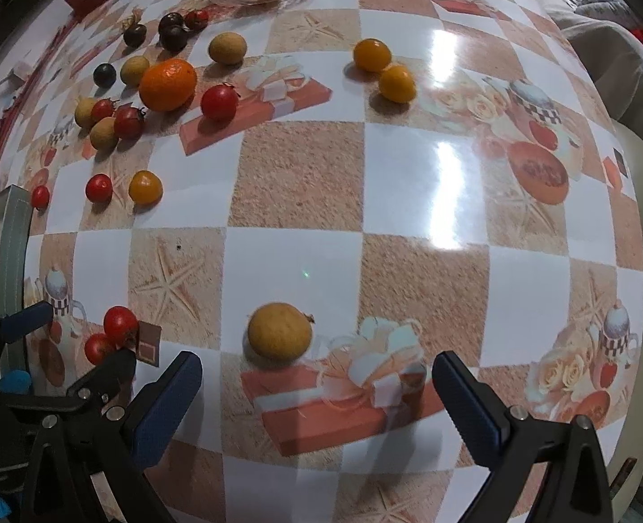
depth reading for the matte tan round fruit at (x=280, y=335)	10.3 cm
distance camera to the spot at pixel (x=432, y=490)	10.8 cm
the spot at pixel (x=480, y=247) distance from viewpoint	12.3 cm
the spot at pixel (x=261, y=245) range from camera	13.0 cm
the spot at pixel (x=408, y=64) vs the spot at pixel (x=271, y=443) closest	The spot at pixel (x=271, y=443)
